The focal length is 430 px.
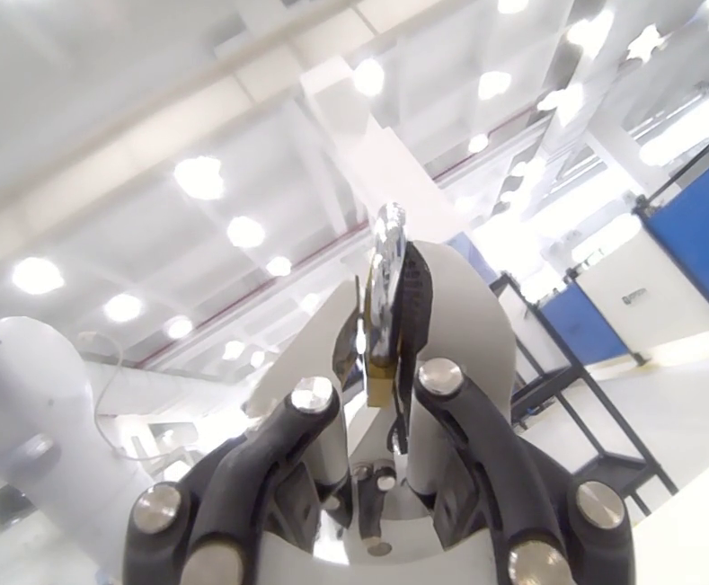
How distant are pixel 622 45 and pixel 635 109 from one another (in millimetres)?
1255

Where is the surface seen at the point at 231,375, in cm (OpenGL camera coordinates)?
(-174.5, -115.1, -627.0)

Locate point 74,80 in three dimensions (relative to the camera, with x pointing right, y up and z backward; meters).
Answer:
(-1.498, 1.131, -2.320)

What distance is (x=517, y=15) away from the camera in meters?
3.221

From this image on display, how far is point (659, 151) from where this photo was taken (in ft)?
14.740

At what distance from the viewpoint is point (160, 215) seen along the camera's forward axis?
330.8 cm

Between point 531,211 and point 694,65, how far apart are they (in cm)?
242.3

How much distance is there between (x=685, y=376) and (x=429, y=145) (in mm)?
2942

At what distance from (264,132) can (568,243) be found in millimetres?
3791

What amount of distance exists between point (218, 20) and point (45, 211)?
1.452 metres

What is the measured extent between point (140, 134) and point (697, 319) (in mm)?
3835

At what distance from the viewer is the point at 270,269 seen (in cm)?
485.9

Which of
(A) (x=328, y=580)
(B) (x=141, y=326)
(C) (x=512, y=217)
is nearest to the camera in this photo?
(A) (x=328, y=580)

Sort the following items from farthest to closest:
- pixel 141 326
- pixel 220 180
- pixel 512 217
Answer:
pixel 512 217, pixel 141 326, pixel 220 180

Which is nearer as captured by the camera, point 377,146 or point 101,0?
point 101,0

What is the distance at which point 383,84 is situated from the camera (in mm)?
3224

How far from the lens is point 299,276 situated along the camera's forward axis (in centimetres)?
518.5

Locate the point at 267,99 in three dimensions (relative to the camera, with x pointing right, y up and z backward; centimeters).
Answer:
(-50.2, 110.5, -246.4)

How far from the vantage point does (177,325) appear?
189.36 inches

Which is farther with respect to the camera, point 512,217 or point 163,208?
point 512,217

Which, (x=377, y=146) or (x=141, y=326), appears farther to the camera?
(x=141, y=326)

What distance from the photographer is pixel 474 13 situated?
3.038m

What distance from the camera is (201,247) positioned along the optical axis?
3.893 meters
